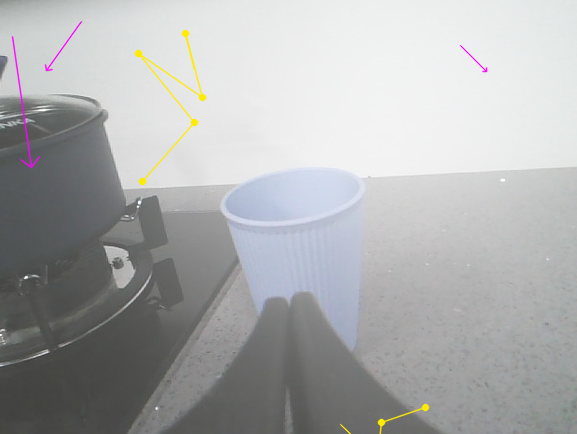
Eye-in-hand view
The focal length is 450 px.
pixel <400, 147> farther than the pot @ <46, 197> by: 22.8 cm
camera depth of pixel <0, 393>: 29.3 cm
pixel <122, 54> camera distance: 56.2 cm
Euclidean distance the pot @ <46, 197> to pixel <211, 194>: 28.2 cm
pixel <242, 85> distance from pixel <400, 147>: 20.1 cm
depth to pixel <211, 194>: 57.9 cm
